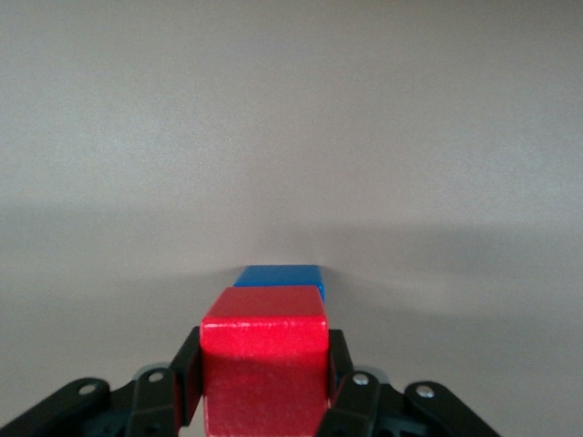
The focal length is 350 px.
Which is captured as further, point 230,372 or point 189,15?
point 189,15

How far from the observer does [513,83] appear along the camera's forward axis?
22.1cm

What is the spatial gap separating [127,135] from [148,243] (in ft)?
0.238

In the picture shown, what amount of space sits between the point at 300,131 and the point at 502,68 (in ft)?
0.439

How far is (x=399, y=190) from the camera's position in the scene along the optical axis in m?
0.228

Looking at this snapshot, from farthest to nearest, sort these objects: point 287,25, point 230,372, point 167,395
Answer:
point 287,25, point 230,372, point 167,395

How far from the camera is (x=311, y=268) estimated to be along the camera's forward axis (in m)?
0.227

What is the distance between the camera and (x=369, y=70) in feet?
0.731

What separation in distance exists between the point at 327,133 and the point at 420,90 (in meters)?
0.065

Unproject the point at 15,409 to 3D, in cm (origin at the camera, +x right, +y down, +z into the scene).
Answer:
(-19.6, 13.3, 24.7)

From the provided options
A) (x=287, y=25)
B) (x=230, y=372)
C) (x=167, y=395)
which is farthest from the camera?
(x=287, y=25)

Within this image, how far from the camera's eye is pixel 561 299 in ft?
0.759

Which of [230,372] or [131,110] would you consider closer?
[230,372]

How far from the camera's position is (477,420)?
95mm

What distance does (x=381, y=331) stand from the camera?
0.236 metres

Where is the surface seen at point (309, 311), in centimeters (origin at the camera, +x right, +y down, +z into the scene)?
(0.6, 3.8, 14.4)

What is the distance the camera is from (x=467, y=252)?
0.230 metres

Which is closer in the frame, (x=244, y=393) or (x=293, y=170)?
(x=244, y=393)

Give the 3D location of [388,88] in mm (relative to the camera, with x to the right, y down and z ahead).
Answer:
(60, -84, 223)

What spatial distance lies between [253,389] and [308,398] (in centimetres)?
2.2

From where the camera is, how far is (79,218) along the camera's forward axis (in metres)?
0.235

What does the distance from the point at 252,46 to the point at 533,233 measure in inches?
8.59

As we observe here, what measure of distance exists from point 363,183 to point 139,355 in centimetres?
19.2
